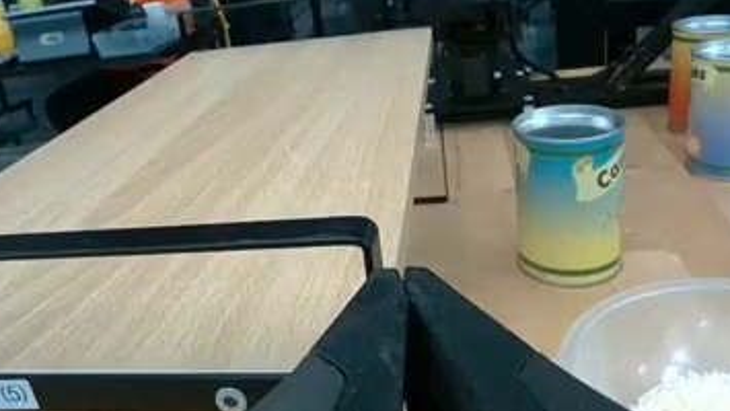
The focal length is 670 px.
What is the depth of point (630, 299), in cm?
31.5
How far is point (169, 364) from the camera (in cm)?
15.4
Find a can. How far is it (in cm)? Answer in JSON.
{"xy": [572, 132], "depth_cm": 40.3}
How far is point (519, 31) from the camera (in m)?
0.774
